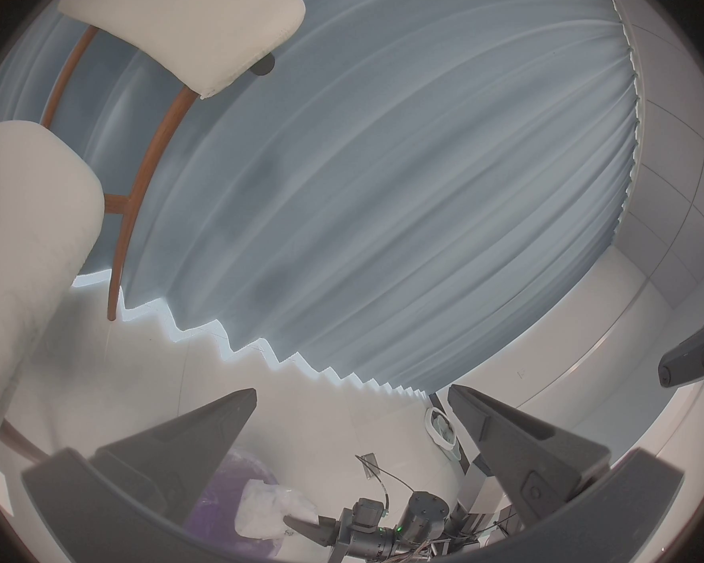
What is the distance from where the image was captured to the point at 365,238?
49.4 cm

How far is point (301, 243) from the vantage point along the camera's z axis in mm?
555

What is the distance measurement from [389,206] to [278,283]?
371mm

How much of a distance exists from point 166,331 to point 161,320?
0.044 metres

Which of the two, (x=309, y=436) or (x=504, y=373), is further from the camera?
(x=504, y=373)

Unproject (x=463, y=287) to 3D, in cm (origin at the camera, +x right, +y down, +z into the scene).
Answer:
(47.6, 2.2, 82.4)

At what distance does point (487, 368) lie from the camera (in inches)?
70.07

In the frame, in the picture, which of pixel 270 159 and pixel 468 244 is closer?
pixel 270 159

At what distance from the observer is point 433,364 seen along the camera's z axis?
136.2 cm

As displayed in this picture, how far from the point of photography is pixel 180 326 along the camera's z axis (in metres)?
0.512

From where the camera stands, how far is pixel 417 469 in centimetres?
98.2

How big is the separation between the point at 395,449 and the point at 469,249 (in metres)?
1.156

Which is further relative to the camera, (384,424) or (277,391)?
(384,424)

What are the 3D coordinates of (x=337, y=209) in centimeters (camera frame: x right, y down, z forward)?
(-3.6, -18.7, 51.8)

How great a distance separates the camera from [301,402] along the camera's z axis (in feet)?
2.529

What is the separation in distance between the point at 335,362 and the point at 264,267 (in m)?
0.561

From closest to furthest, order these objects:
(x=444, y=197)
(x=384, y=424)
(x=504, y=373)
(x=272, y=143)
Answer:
(x=272, y=143), (x=444, y=197), (x=384, y=424), (x=504, y=373)

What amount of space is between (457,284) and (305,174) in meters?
0.715

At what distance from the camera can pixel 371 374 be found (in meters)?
1.187

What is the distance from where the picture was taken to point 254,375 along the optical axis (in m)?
0.684

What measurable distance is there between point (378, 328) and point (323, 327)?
23.3cm

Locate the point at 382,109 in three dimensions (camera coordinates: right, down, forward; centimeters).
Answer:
(5.6, -31.7, 31.5)

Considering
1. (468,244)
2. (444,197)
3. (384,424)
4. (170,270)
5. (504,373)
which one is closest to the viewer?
(170,270)
